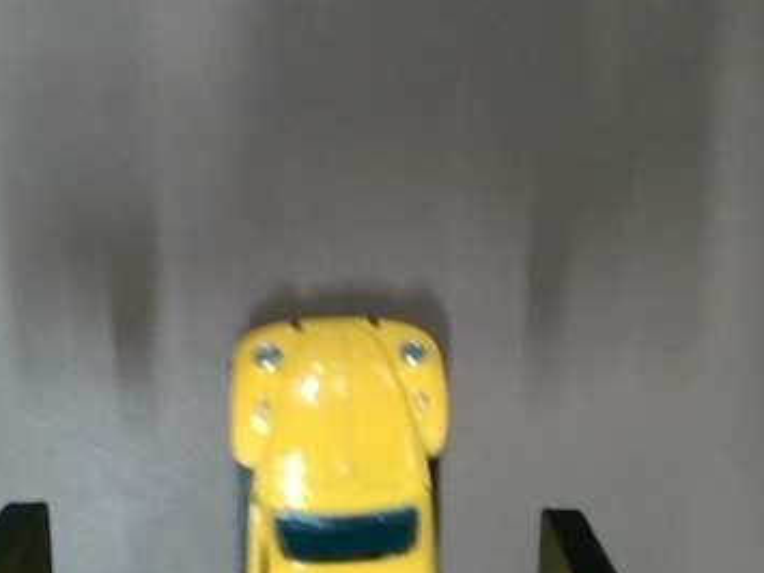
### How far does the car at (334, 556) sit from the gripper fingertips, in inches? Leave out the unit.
0.5

